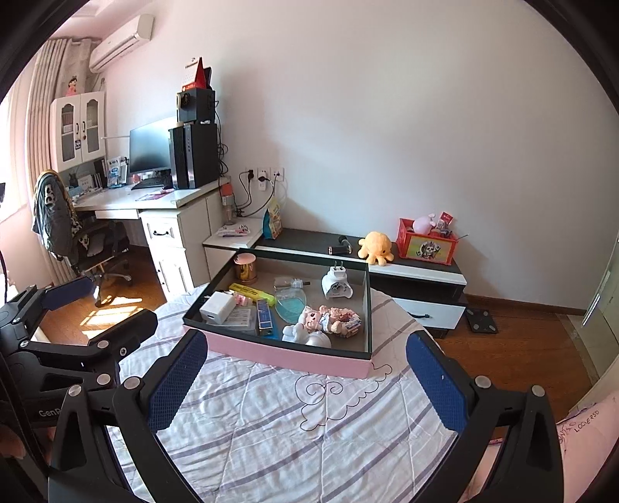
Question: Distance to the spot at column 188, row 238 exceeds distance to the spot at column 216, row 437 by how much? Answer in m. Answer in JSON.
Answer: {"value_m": 0.91}

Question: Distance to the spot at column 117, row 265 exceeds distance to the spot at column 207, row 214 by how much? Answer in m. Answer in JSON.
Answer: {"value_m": 0.32}

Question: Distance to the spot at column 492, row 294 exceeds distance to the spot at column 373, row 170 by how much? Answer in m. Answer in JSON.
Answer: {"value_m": 0.19}

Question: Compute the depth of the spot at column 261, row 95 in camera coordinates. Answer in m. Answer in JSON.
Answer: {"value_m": 1.14}

